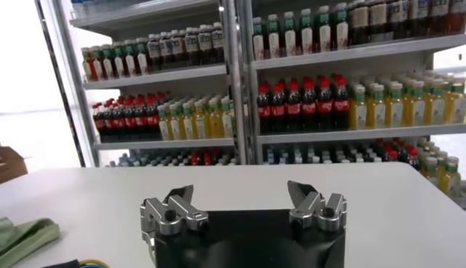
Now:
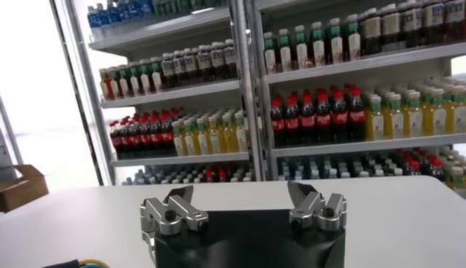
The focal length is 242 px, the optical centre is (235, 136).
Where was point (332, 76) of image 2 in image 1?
[319, 65]
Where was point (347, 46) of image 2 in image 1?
[335, 35]
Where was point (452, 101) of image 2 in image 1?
[431, 94]
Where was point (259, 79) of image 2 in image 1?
[247, 65]
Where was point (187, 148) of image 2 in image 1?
[172, 132]
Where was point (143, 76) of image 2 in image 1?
[128, 57]
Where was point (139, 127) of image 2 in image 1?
[123, 110]
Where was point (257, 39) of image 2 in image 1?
[246, 23]
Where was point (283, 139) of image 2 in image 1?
[269, 126]
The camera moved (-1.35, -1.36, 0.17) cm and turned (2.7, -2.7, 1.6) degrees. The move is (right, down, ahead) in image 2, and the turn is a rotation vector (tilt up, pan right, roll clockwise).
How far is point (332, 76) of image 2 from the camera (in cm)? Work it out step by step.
In image 1: (319, 65)
Lens distortion: small
With the camera's turn undone = (319, 65) rotated by (-2.7, 2.7, -1.6) degrees = (329, 74)
Shift in x = 329 - 332 = -3 px, too small to triangulate
Depth by eye ≈ 133.0 cm
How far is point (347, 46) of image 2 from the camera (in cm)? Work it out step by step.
In image 1: (335, 35)
Lens distortion: small
With the camera's turn undone = (335, 35) rotated by (-2.7, 2.7, -1.6) degrees = (344, 43)
Shift in x = 344 - 347 = -3 px, too small to triangulate
Depth by eye ≈ 105.9 cm
